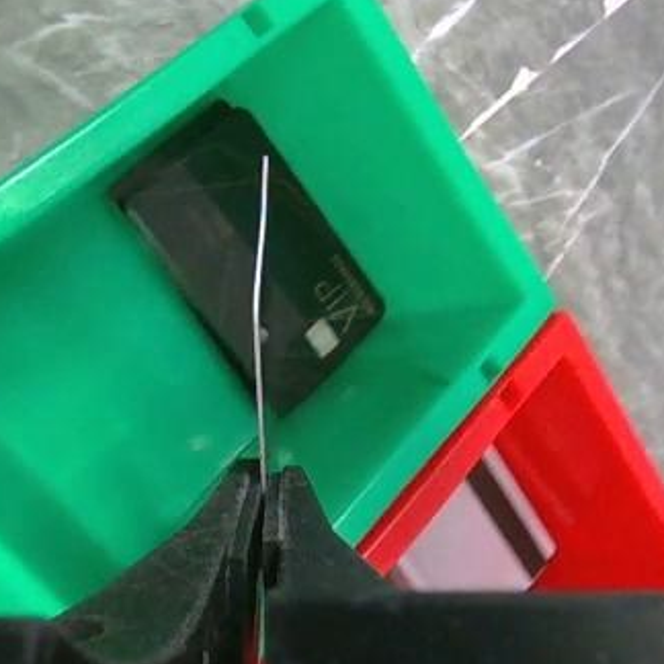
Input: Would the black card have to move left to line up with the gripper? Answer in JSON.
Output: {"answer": false}
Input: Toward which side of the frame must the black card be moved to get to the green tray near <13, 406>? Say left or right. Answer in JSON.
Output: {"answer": "left"}
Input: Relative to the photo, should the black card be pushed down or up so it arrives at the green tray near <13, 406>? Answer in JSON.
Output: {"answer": "down"}
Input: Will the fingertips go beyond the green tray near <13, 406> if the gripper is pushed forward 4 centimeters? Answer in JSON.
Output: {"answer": false}
